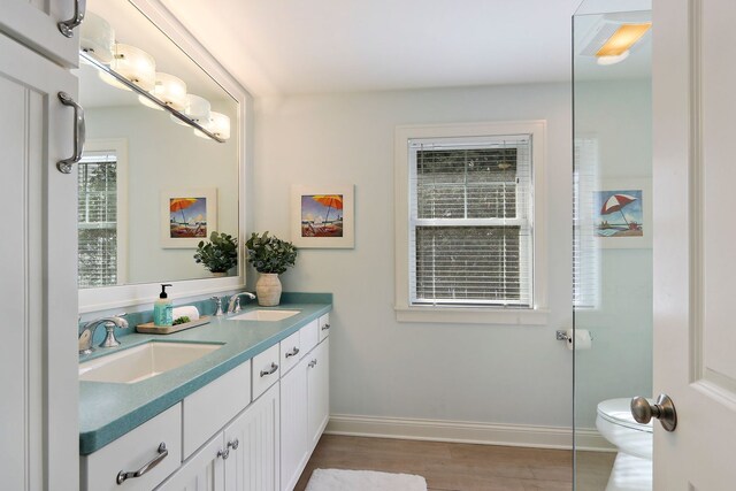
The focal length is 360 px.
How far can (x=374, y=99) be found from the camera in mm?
2609

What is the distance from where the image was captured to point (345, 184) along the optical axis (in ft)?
8.58

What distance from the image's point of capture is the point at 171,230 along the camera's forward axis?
186 cm

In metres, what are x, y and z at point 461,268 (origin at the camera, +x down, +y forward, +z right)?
(0.16, 2.58, 0.67)

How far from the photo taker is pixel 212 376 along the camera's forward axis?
3.67ft

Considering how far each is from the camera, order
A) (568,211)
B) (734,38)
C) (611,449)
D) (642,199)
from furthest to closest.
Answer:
1. (568,211)
2. (611,449)
3. (642,199)
4. (734,38)

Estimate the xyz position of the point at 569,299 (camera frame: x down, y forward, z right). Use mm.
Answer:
(362, 2428, 1353)

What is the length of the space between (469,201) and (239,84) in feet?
5.92

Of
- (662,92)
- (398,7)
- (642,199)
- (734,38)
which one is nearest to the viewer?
(734,38)

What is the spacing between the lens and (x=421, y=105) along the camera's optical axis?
8.46 feet

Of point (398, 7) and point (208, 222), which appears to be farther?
point (208, 222)

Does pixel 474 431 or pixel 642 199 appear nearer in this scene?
pixel 642 199

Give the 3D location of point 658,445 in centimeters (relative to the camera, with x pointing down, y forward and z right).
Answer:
(43, 78, 62)

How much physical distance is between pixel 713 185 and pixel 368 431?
8.11 feet

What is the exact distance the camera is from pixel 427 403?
2533mm

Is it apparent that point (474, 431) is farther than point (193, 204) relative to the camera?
Yes

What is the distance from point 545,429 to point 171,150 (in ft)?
9.36

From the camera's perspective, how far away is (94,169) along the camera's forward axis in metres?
1.42

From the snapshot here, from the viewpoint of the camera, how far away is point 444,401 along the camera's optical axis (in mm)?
2520

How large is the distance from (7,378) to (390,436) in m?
2.40

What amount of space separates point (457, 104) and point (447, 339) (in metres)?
1.66

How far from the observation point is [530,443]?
7.97 ft

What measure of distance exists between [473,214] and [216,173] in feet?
5.71
